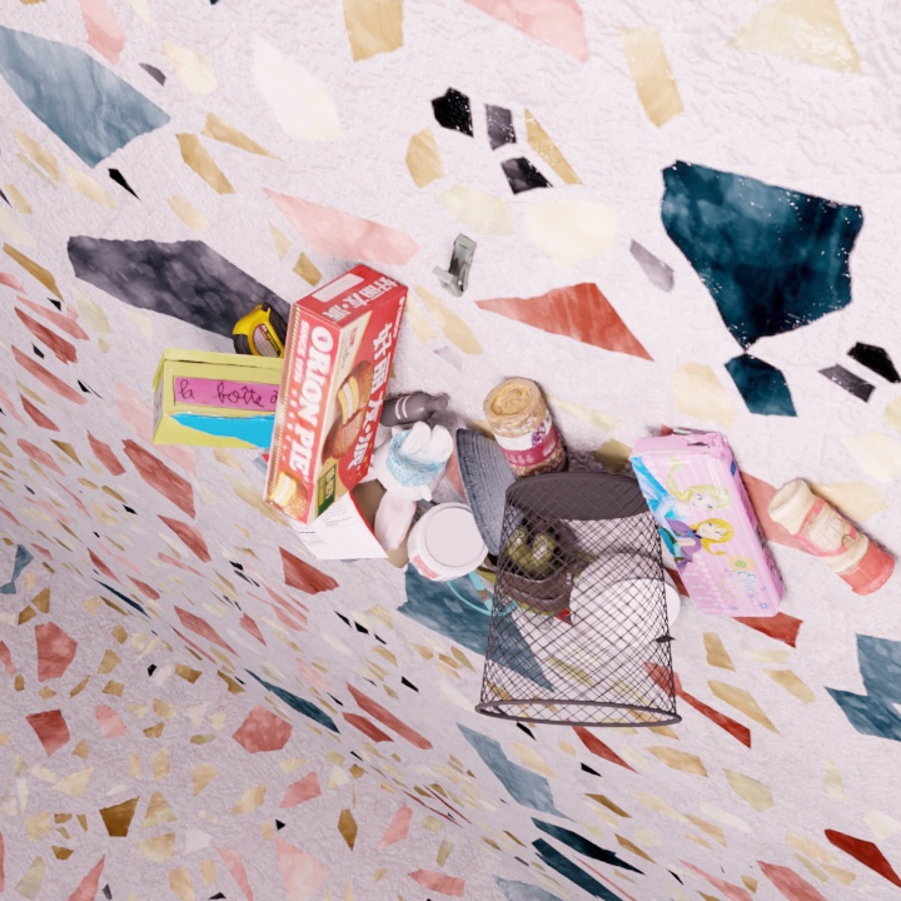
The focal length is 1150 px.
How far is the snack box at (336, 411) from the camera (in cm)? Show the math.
Edge pixels: (358, 265), (303, 525)
Physical span ~ 25.7 cm
Span in the image = sqrt((358 - 303)**2 + (525 - 265)**2) = 266 px
Depth = focal length * physical span / span in the image = 1150 * 25.7 / 266 = 111.1 cm
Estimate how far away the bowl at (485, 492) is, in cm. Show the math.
Edge pixels: (469, 428), (500, 554)
Physical span ~ 13.3 cm
Span in the image = sqrt((500 - 469)**2 + (554 - 428)**2) = 130 px
Depth = focal length * physical span / span in the image = 1150 * 13.3 / 130 = 117.7 cm
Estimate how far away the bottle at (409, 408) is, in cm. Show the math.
Edge pixels: (380, 414), (448, 400)
Physical span ~ 7.4 cm
Span in the image = sqrt((448 - 380)**2 + (414 - 400)**2) = 69 px
Depth = focal length * physical span / span in the image = 1150 * 7.4 / 69 = 123.3 cm
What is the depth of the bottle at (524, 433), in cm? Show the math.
Edge pixels: (506, 378), (541, 474)
Physical span ~ 9.7 cm
Span in the image = sqrt((541 - 506)**2 + (474 - 378)**2) = 102 px
Depth = focal length * physical span / span in the image = 1150 * 9.7 / 102 = 109.4 cm
